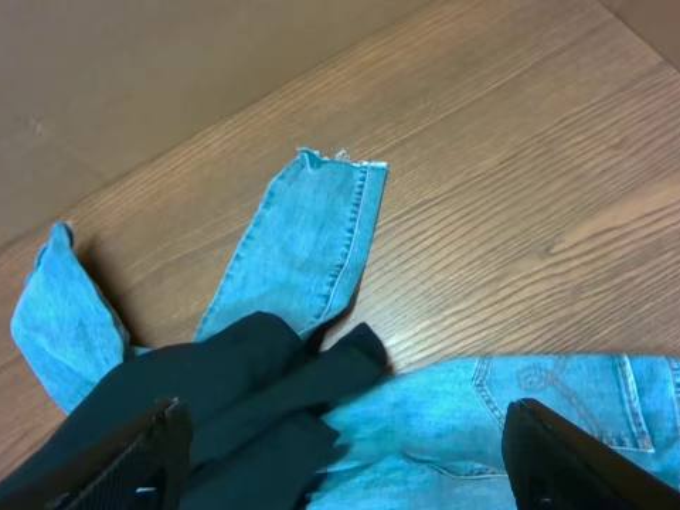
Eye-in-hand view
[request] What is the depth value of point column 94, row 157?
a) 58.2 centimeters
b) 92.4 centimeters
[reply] a)
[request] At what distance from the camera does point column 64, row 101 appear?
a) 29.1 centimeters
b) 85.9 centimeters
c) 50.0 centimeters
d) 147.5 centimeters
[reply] c)
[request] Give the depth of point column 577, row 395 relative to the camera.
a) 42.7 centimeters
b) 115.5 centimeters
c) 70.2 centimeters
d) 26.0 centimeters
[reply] a)
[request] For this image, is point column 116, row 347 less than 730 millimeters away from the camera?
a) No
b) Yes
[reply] b)
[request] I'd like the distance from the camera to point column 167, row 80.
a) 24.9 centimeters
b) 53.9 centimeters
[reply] b)
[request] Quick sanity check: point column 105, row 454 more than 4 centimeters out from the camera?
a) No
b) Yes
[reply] b)
